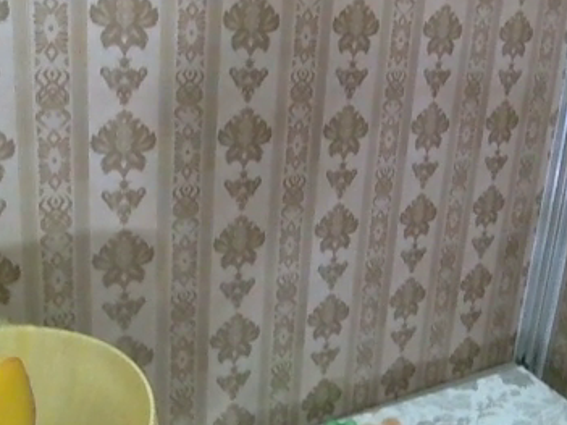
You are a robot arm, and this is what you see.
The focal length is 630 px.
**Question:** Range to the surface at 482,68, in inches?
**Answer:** 34.5 inches.

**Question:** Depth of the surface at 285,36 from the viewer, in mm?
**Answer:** The depth is 725 millimetres.

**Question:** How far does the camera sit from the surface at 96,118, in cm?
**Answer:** Around 66.5 centimetres.

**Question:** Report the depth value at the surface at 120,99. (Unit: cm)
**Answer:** The camera is 66.8 centimetres from the surface at 120,99.

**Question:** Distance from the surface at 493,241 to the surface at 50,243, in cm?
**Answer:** I get 67.1 centimetres.

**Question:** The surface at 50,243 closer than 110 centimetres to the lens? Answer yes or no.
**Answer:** Yes.

